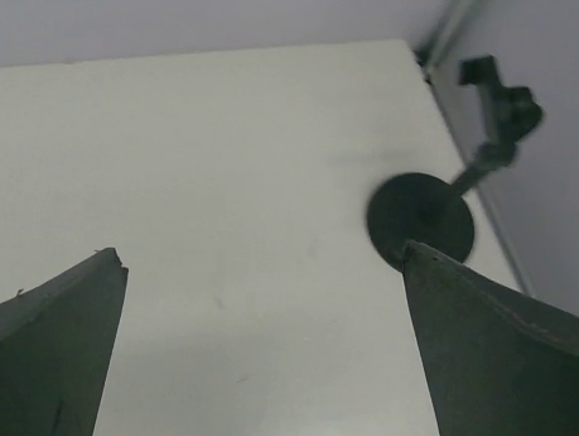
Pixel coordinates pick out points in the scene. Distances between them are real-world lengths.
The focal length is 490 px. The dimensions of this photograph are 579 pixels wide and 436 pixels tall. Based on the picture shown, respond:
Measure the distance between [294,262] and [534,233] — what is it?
0.265 meters

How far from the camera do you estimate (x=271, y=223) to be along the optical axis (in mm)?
480

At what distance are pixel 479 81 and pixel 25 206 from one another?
39.5 cm

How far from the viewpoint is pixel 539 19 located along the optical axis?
0.484m

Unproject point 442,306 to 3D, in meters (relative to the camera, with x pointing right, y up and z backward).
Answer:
(0.036, -0.021, -0.120)

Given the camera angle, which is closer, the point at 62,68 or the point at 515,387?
the point at 515,387

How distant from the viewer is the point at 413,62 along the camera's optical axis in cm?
60.9

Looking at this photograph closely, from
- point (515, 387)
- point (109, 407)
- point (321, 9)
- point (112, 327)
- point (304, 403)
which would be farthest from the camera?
point (321, 9)

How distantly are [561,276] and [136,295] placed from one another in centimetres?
41.8

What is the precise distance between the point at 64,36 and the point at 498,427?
52.7 centimetres

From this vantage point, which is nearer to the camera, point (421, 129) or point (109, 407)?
point (109, 407)

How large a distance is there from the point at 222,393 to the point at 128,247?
15.3 cm

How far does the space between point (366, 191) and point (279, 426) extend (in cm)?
24.2

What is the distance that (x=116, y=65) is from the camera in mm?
526

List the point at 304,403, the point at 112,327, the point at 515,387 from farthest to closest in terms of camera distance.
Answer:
the point at 304,403 > the point at 112,327 > the point at 515,387

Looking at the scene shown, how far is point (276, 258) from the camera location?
46.5 centimetres

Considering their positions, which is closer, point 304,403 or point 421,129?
point 304,403

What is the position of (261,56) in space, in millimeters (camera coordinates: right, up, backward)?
(-33, 190, -569)

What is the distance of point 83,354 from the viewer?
115 mm

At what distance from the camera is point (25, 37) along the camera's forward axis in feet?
1.561

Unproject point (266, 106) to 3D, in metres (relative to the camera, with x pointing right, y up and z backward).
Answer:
(-0.025, 0.123, -0.538)

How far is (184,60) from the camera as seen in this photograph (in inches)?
21.54

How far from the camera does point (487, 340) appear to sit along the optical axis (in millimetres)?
95
